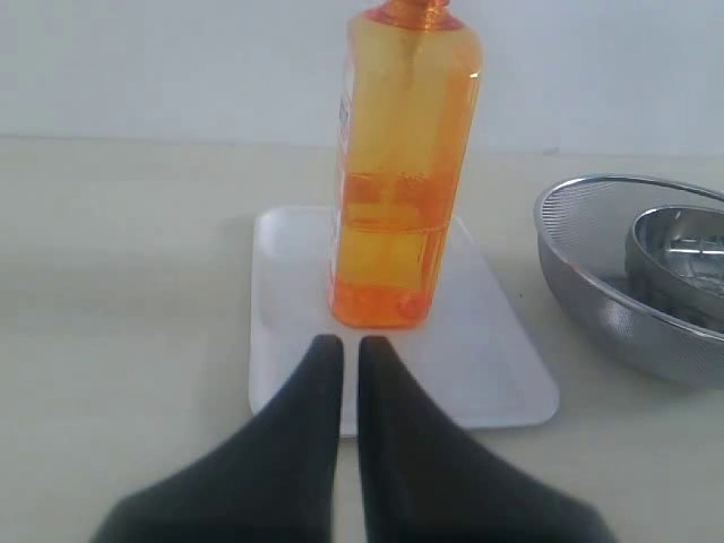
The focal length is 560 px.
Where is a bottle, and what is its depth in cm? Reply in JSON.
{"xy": [413, 62], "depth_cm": 29.9}
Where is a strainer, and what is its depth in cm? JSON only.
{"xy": [586, 215], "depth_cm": 46.6}
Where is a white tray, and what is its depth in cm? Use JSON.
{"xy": [471, 355], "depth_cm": 38.7}
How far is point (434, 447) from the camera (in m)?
0.073
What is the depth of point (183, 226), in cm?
49.8
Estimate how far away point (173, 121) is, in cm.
63.4
